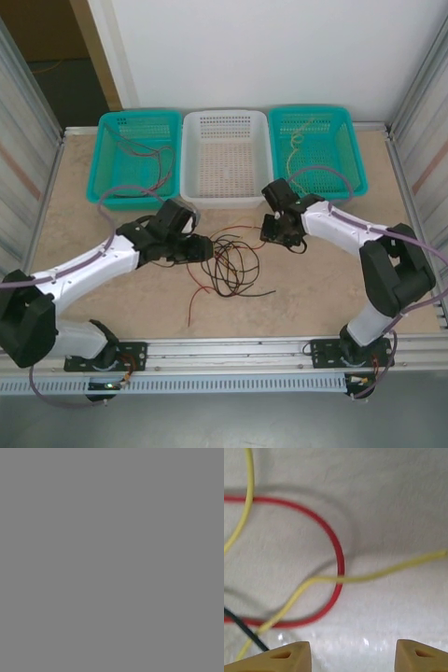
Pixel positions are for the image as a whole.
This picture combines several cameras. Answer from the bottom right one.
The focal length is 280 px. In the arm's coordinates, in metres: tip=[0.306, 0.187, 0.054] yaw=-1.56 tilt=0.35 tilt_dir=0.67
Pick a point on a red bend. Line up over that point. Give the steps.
Red bend: pixel (339, 551)
Where the gripper would land: (373, 606)
Error right in the picture ≈ -0.017 m
Error up in the picture ≈ 0.027 m
Picture right, in the arm's axes = (cos(yaw), sin(yaw)) = (cos(-1.56), sin(-1.56)) = (0.011, -1.000)
Picture up, in the arm's axes = (-sin(yaw), cos(yaw)) = (1.000, 0.011)
Move = error right × picture right + error up × picture up = -0.017 × (0.011, -1.000) + 0.027 × (1.000, 0.011) = (0.027, 0.017) m
New position = tip + move = (0.306, 0.187) + (0.027, 0.017) = (0.333, 0.204) m
Length of the move = √(0.027² + 0.017²) = 0.032 m
Lined up before moving (within 0.02 m)? 0.032 ≥ 0.02, so no
